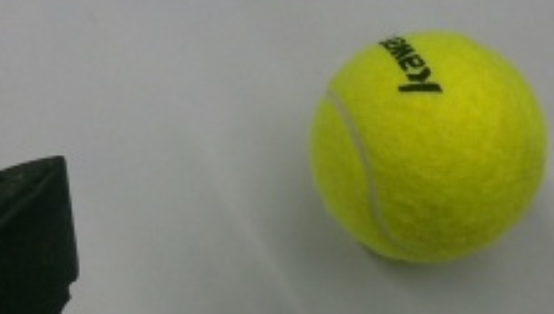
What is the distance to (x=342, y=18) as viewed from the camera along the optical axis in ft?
0.71

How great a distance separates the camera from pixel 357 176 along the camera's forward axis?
13.6cm

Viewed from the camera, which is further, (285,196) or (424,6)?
(424,6)

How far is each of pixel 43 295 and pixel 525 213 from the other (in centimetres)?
16.0

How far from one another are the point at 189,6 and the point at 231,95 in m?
0.05

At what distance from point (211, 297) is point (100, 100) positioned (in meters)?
0.08

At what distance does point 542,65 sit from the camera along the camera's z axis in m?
0.21

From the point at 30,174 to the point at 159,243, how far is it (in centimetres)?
9.9

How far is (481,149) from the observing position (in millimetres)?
125

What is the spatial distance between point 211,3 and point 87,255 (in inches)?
4.30

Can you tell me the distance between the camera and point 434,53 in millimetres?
135

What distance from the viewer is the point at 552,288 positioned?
6.88 inches

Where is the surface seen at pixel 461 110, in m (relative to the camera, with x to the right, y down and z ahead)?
(0.044, -0.011, 0.126)

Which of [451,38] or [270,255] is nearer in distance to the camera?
[451,38]

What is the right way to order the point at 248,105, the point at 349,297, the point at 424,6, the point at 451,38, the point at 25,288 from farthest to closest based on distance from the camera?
the point at 424,6 → the point at 248,105 → the point at 349,297 → the point at 451,38 → the point at 25,288

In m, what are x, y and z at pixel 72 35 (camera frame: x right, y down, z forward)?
(-0.080, -0.047, 0.210)

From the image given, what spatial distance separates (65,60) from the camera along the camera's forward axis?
0.673ft

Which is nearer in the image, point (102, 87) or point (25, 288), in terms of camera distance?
point (25, 288)

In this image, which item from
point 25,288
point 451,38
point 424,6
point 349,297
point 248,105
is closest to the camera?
point 25,288

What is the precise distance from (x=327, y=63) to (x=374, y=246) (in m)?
0.09

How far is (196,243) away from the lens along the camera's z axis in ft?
0.58

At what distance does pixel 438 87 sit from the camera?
128mm

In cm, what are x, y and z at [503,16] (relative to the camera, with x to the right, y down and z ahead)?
(9.4, -5.9, 22.0)
